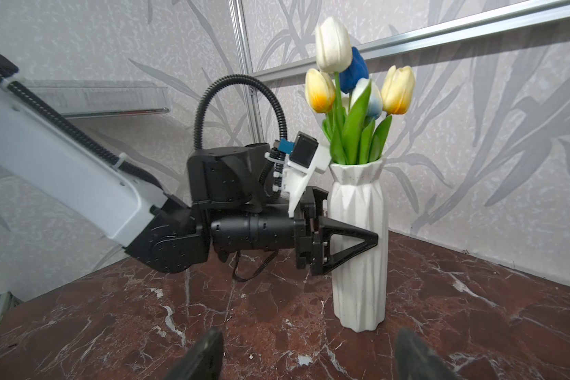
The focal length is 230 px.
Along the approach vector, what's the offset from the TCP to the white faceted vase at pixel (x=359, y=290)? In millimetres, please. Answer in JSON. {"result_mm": 170}
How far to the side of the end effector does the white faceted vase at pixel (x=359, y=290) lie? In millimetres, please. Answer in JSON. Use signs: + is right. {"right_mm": 75}
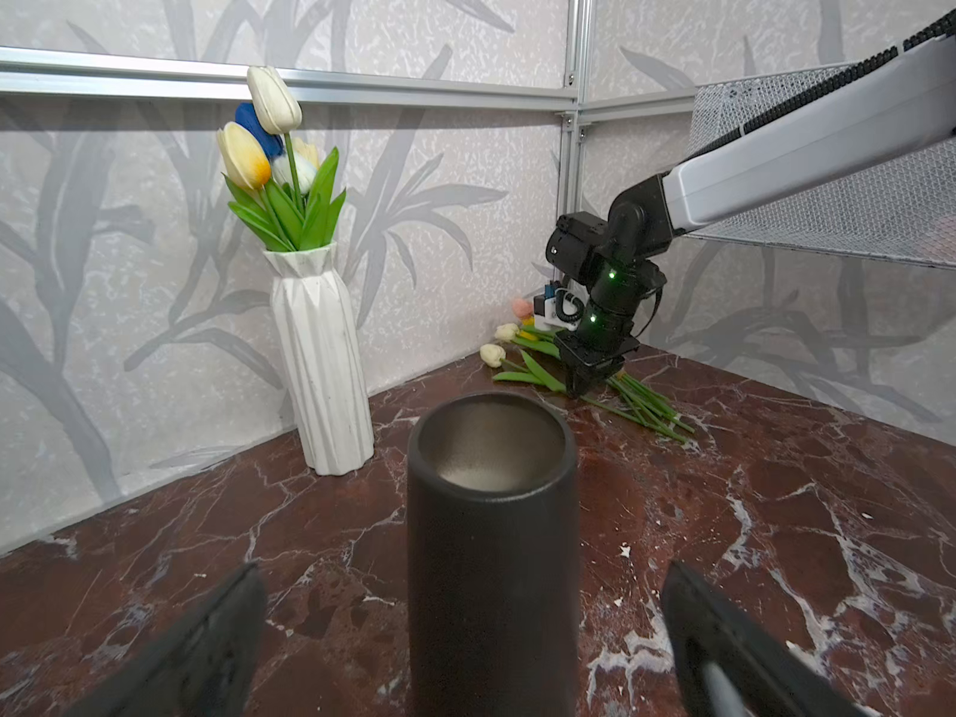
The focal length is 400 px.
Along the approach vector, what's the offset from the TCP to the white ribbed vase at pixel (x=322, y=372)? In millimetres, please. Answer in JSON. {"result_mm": 305}
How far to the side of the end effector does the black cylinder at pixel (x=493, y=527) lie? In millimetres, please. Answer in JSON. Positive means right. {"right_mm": 12}
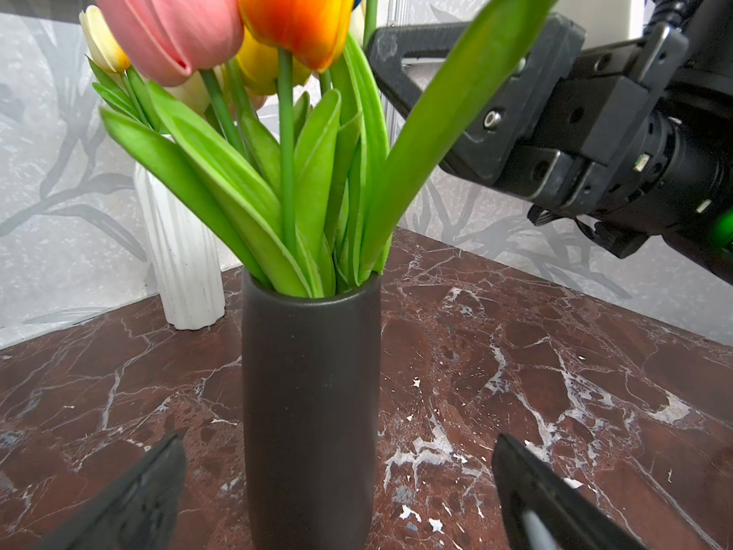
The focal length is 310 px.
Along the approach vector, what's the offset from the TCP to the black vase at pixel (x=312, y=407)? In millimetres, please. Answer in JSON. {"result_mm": 44}
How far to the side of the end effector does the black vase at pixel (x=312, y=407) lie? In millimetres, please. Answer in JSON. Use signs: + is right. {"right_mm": -11}
